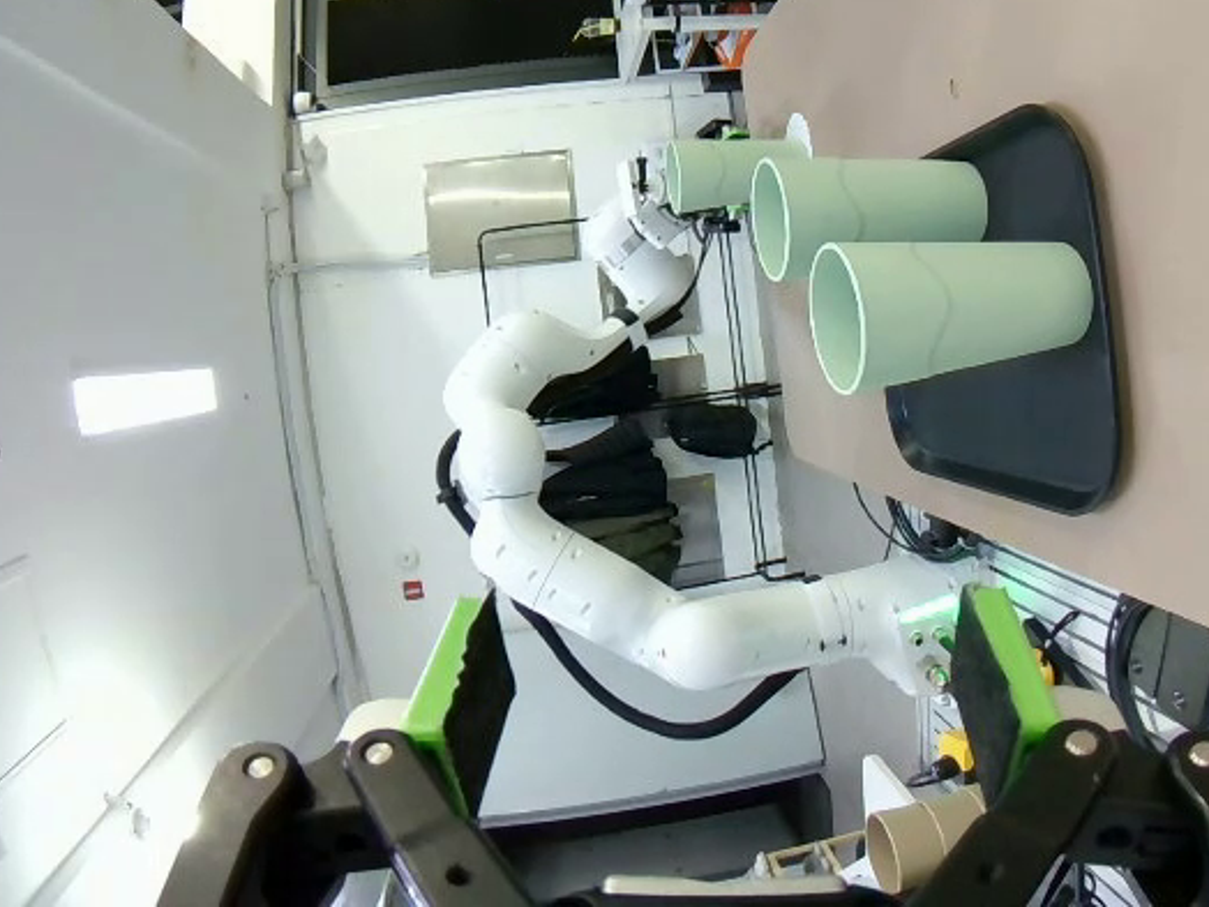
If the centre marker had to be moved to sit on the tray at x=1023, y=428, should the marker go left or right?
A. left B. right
B

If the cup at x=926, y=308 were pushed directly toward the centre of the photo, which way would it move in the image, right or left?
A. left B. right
A

